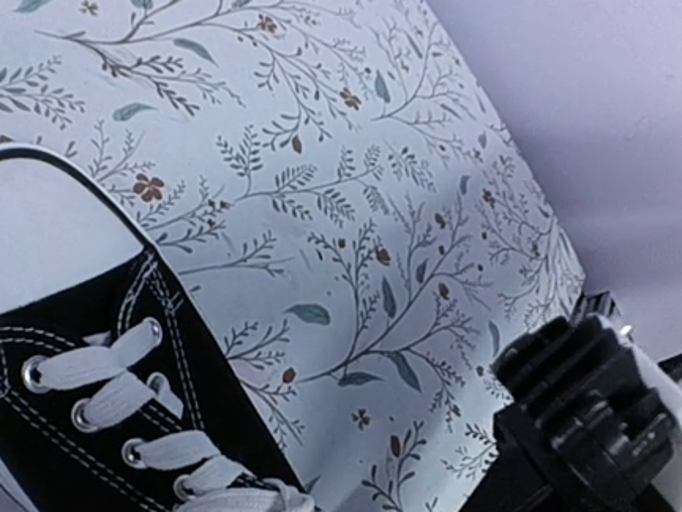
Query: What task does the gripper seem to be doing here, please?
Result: It seems to be getting ready to handle or lace a sneaker.
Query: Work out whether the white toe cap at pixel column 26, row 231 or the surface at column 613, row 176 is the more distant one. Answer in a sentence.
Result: Of the white toe cap at pixel column 26, row 231 and the surface at column 613, row 176, the more distant from the viewpoint is the surface at column 613, row 176.
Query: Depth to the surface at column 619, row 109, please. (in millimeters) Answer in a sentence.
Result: The distance between the lens and the surface at column 619, row 109 is 520 mm.
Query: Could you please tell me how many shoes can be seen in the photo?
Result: One shoe
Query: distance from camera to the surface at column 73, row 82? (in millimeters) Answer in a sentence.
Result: Seen from the camera, the surface at column 73, row 82 lies at a depth of 205 mm.
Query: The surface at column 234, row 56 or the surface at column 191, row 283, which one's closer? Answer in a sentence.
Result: In this photo, of the surface at column 191, row 283 and the surface at column 234, row 56, the one closer to the camera is the surface at column 191, row 283.
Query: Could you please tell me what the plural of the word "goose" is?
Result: Geese
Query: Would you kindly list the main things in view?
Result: Black and white sneaker, white laces, floral-patterned surface, black gripper finger
